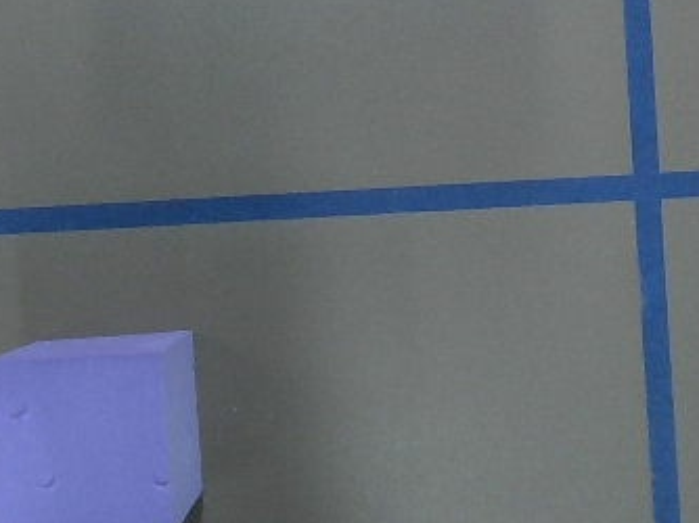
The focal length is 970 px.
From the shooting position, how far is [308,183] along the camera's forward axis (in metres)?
0.37

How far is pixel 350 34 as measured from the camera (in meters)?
0.37

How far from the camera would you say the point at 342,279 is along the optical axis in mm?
372

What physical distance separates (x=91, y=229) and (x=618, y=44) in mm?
215

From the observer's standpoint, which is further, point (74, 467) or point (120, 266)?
point (120, 266)

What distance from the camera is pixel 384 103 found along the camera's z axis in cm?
36.9

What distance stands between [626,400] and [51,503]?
0.688ft

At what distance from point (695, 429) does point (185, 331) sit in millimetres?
196

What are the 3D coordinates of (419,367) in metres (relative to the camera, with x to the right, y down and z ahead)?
(0.026, 0.040, 0.373)

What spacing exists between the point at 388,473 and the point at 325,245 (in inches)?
3.51

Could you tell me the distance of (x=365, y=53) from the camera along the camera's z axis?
36.8 centimetres

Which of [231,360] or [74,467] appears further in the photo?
[231,360]

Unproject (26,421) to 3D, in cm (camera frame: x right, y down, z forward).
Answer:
(-10.4, 5.1, 31.4)

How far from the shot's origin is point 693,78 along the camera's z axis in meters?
0.37

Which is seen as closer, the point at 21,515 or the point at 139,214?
the point at 21,515

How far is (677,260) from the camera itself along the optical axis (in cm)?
37.2

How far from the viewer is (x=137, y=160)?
14.57 inches
